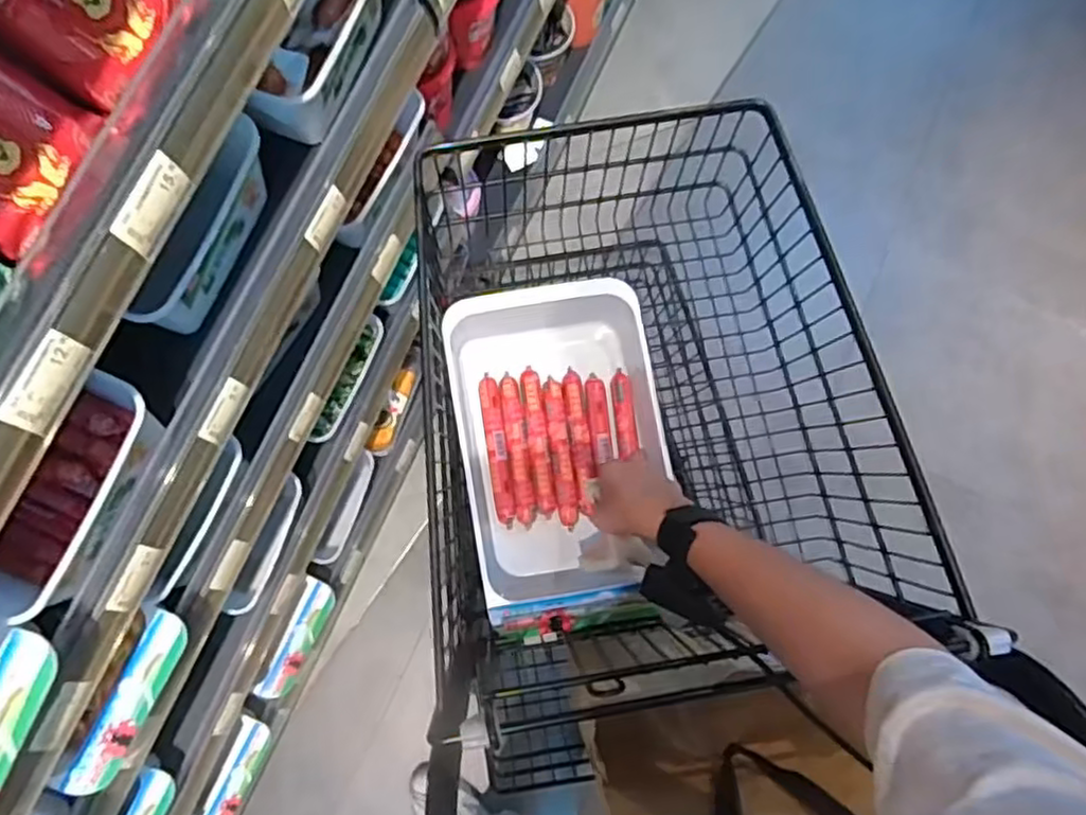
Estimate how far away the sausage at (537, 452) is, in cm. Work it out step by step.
Edges: (528, 369), (548, 519)
Real size ≈ 16.9 cm
Size in pixels = sqrt((548 - 528)^2 + (519 - 369)^2) = 151 px
Focal length ≈ 720 px
Depth = focal length * real size / size in pixels = 720 * 16.9 / 151 = 80.6 cm
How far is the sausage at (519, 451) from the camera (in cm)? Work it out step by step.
Edges: (507, 376), (528, 526)
Real size ≈ 16.9 cm
Size in pixels = sqrt((528 - 507)^2 + (526 - 376)^2) = 151 px
Depth = focal length * real size / size in pixels = 720 * 16.9 / 151 = 80.6 cm
